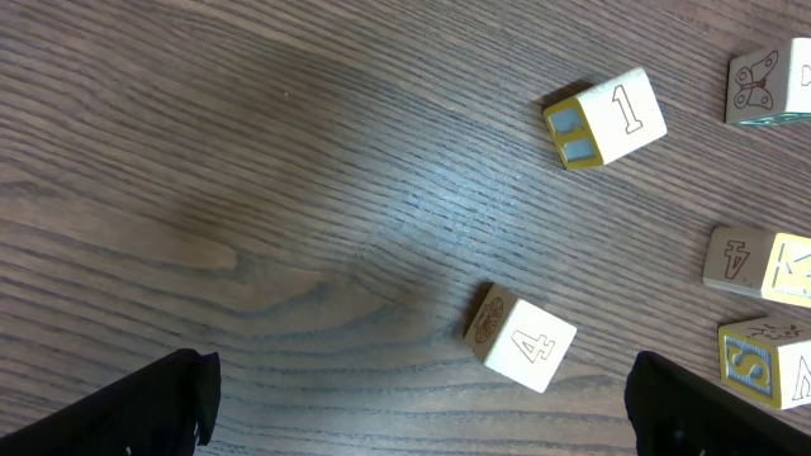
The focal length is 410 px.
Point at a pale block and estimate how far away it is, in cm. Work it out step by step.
Pixel: (520, 337)
Opposite edges: (476, 316), (559, 362)
Size in the image = sqrt((559 - 476)^2 + (362 - 316)^2) = 95 px
Real size ≈ 3.8 cm
Distance from the camera = focal length * real size / size in the image = 410 * 3.8 / 95 = 16.4 cm
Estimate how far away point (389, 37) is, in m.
0.18
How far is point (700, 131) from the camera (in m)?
0.20
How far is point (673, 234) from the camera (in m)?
0.20
